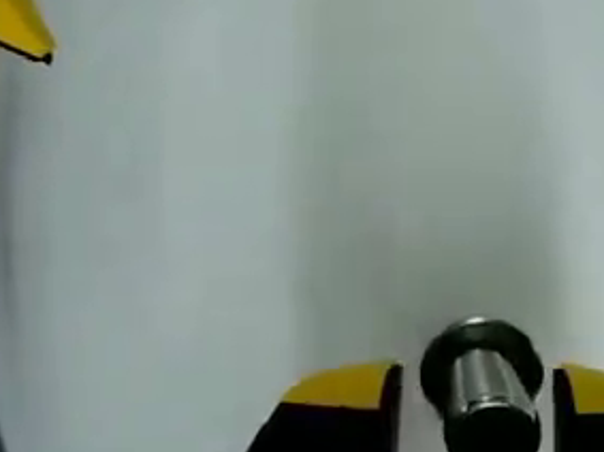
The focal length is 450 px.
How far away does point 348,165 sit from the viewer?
15.7 centimetres

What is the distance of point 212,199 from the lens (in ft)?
0.571

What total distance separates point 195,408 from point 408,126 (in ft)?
0.449

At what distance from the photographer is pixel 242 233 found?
0.168 meters

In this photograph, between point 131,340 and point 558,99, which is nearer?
point 558,99

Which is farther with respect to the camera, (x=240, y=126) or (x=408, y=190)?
(x=240, y=126)

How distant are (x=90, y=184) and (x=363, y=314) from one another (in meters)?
0.140

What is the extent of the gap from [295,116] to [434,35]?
60 millimetres

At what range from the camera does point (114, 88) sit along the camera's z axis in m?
0.201

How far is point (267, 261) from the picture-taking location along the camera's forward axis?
0.164 m

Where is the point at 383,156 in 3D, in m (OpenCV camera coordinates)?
(0.028, -0.024, 0.153)

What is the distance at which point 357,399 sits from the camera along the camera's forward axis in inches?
3.56

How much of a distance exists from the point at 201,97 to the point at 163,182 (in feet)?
0.124

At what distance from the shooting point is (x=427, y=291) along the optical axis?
144 mm

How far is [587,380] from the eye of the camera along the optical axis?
8.3cm

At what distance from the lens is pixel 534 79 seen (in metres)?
0.137

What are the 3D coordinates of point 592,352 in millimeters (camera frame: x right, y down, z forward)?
(91, 45, 123)

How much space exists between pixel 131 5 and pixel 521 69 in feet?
0.634

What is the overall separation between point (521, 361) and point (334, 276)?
0.068 m

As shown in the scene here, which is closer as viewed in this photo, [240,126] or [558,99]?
[558,99]

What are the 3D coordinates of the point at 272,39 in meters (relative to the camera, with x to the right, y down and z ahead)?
(-0.016, -0.074, 0.173)
